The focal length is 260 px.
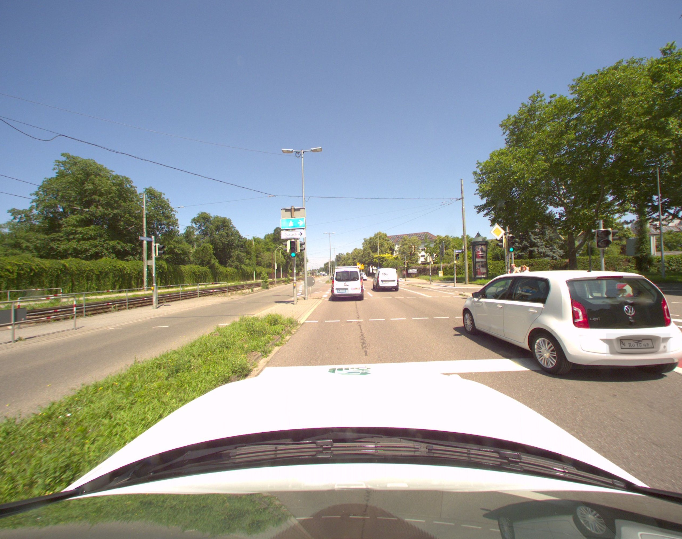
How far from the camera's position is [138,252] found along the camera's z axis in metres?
31.2

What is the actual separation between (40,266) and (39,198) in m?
18.3

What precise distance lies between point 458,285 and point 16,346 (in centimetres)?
2704

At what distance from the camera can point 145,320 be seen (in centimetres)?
989

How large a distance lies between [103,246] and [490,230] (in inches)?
1387

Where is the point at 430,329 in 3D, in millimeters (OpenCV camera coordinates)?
(2309, 1518, 6605)

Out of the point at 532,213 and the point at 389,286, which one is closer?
the point at 389,286

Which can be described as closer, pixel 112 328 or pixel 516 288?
pixel 516 288

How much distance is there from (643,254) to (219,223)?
72.5 m

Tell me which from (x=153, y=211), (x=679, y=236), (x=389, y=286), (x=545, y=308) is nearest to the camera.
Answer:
(x=545, y=308)

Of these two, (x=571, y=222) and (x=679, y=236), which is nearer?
(x=571, y=222)

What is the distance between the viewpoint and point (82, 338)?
23.2ft

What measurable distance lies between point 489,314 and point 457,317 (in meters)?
3.11

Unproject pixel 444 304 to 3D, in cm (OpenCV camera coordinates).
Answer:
(464, 152, 1151)

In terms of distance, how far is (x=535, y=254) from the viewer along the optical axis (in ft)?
145

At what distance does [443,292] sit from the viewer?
59.1 feet

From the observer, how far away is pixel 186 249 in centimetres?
3978

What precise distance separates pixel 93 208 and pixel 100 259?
17.1 feet

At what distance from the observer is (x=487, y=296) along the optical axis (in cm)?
535

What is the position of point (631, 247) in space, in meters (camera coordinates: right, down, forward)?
(46.95, -3.50, 40.95)

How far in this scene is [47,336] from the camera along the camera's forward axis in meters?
7.30

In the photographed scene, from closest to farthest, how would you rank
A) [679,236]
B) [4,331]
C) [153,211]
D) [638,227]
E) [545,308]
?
1. [545,308]
2. [4,331]
3. [153,211]
4. [638,227]
5. [679,236]

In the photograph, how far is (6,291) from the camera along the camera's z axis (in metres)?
17.2
